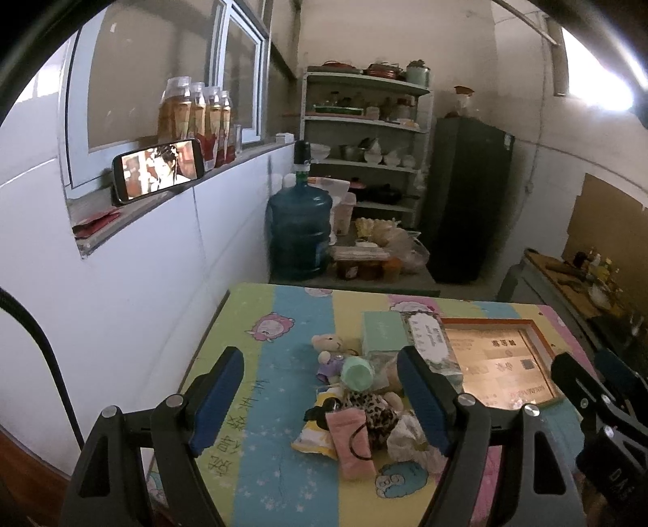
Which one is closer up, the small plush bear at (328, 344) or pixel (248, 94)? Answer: The small plush bear at (328, 344)
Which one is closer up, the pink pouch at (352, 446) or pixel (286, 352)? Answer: The pink pouch at (352, 446)
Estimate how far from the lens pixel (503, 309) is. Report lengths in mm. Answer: 536 millimetres
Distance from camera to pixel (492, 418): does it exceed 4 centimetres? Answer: Yep
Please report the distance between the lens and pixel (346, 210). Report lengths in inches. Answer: 56.3 inches
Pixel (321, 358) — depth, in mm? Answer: 371 millimetres
